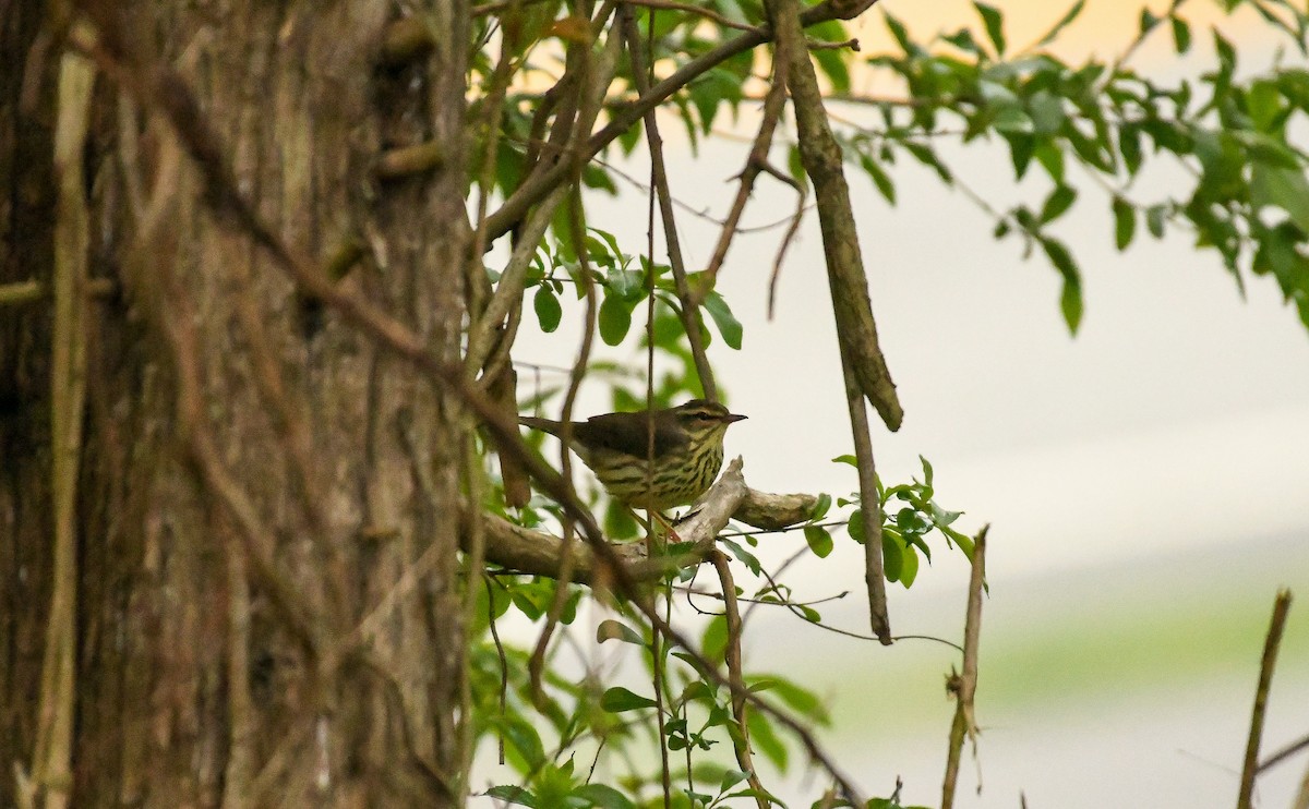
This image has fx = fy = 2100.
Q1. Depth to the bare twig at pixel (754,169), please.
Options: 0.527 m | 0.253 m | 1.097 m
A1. 1.097 m

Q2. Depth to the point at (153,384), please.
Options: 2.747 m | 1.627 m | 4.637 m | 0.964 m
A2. 0.964 m

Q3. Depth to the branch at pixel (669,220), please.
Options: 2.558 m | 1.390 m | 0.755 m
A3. 1.390 m

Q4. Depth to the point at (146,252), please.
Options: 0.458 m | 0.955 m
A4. 0.955 m

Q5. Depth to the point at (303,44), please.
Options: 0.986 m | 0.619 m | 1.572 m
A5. 0.986 m

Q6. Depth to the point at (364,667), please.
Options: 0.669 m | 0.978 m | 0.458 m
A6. 0.978 m

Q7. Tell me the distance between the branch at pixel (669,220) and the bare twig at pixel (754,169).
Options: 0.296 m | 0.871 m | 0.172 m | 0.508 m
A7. 0.296 m

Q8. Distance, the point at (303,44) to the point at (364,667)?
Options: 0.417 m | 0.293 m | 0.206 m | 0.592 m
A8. 0.293 m

